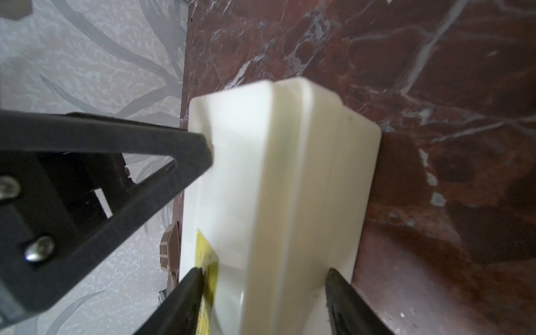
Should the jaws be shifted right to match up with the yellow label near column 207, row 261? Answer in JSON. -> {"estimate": false}
